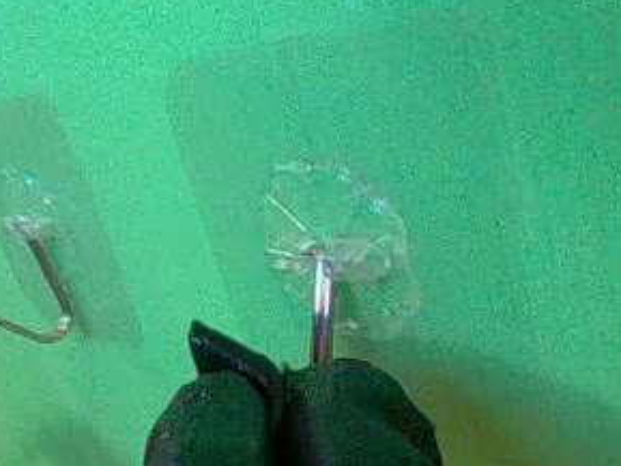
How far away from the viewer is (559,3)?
0.257 ft

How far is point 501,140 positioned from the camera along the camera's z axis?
3.47 inches

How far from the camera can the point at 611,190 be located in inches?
3.24

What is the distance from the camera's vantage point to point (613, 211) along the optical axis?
83 millimetres

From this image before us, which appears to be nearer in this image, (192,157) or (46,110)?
(192,157)

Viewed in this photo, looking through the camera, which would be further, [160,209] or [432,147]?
[160,209]

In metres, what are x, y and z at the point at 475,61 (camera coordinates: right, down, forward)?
(0.015, -0.016, 0.086)

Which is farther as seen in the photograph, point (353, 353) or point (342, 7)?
point (353, 353)

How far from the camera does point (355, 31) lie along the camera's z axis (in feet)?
0.310

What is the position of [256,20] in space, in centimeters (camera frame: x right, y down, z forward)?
(-0.7, -2.4, 10.4)

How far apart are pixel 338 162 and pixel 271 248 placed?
20 mm

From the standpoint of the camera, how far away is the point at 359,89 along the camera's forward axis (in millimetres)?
97

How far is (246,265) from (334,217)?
22 mm

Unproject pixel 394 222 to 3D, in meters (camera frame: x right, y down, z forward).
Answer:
(0.009, -0.001, 0.102)

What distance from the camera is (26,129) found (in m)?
0.157

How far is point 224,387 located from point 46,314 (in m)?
0.114

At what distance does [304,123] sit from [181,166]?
2.8 centimetres

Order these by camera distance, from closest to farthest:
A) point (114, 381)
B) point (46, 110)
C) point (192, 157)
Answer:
point (192, 157) < point (46, 110) < point (114, 381)

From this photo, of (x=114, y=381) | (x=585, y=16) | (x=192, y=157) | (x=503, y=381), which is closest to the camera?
(x=585, y=16)

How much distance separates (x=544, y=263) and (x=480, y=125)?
0.015 metres

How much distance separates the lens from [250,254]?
0.408ft

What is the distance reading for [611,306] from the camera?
87mm
